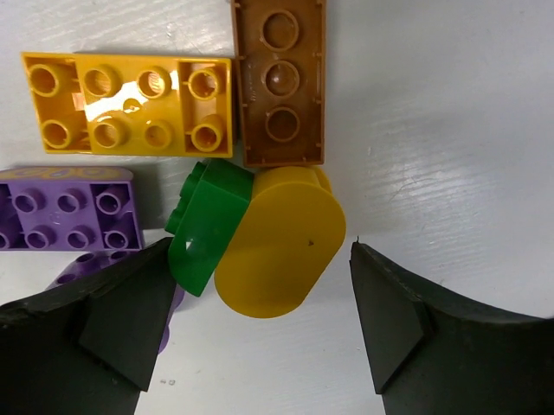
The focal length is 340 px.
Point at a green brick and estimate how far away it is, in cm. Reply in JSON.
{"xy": [206, 225], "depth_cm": 12.0}
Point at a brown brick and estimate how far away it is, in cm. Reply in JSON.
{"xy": [279, 82], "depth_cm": 12.3}
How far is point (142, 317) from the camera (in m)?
0.110
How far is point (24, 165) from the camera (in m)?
0.144
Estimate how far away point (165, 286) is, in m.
0.133
